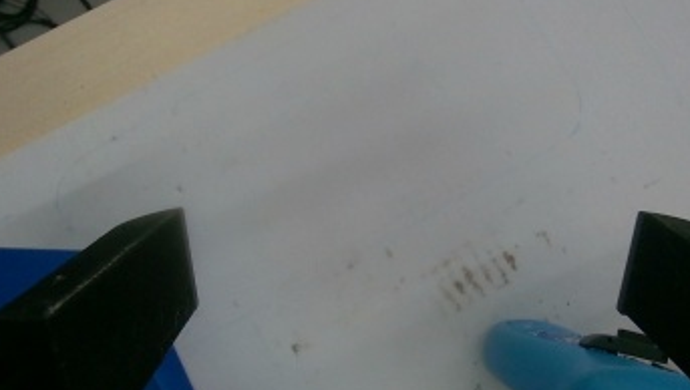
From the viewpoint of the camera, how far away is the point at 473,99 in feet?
1.157

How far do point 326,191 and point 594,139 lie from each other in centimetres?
21.9

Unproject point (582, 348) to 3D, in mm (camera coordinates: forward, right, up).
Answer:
(227, 128, -83)

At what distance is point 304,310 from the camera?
0.337 meters

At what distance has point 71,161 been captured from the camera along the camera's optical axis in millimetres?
361

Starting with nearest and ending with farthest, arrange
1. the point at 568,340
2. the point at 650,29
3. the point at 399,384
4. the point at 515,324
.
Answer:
the point at 568,340 → the point at 515,324 → the point at 399,384 → the point at 650,29

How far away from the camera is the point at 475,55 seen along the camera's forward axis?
0.357 m

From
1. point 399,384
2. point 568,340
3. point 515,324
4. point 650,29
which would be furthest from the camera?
point 650,29

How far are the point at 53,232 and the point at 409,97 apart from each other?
0.305 m

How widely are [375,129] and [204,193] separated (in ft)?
0.479

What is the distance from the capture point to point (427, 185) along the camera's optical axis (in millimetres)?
346

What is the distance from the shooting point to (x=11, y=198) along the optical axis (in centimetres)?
36.0

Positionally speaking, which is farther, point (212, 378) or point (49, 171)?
point (49, 171)

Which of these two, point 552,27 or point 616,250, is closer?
point 616,250

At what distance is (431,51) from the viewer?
1.178 ft

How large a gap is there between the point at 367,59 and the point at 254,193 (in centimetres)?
14.3

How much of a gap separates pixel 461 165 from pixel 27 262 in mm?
291

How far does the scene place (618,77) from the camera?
1.146 feet

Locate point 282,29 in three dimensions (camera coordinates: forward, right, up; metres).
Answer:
(0.367, -0.051, 0.137)

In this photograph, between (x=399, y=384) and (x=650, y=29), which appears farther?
(x=650, y=29)

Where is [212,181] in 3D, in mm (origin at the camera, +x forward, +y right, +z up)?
(354, -106, 10)

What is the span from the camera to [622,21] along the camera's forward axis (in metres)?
0.355

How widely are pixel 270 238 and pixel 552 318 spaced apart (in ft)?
0.749
